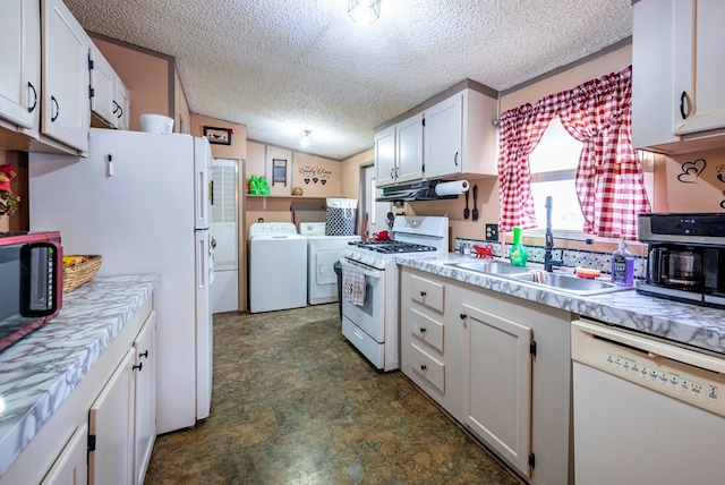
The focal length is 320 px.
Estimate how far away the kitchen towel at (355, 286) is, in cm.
271.1
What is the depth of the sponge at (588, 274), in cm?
164.6
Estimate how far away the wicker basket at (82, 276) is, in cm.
134.2
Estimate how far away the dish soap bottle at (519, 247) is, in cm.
204.1
